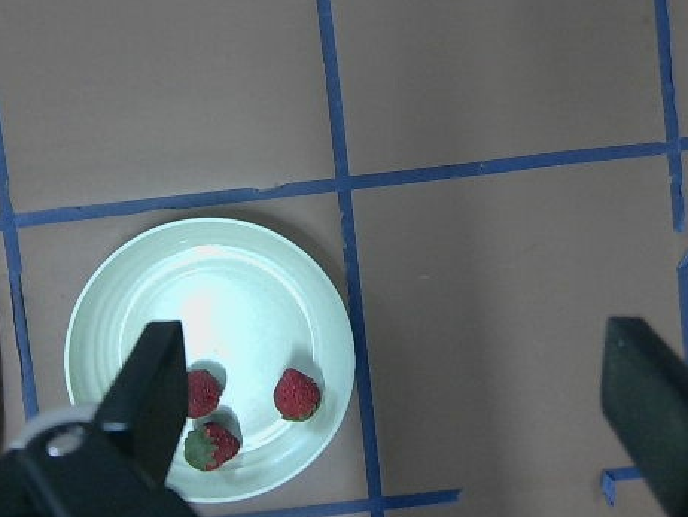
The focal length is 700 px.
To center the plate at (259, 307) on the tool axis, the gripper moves 8 centimetres to the left and 12 centimetres down.
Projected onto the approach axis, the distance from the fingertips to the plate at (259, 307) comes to 31 centimetres.
